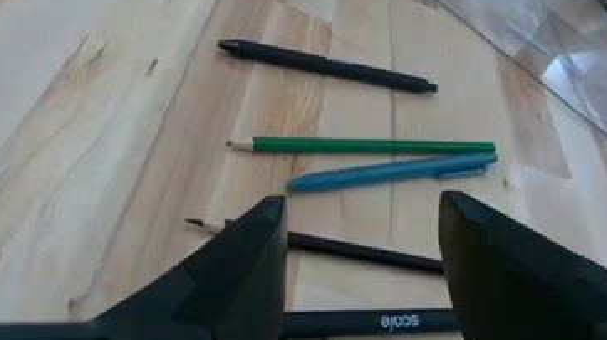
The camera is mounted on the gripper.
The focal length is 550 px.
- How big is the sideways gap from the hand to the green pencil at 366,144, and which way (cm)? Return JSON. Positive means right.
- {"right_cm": 2.0}
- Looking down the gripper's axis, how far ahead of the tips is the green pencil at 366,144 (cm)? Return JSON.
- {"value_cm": 18.2}
